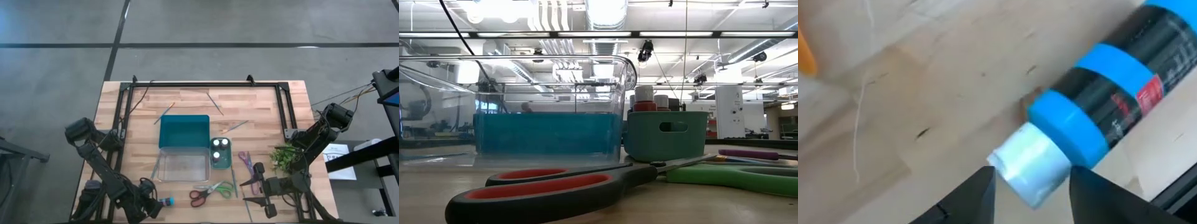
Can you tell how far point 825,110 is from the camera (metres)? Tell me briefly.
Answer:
0.10 m from the camera.
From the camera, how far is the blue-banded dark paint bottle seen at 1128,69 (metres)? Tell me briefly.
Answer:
0.10 m, roughly.
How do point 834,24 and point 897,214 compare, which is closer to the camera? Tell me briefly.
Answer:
Going with point 834,24.
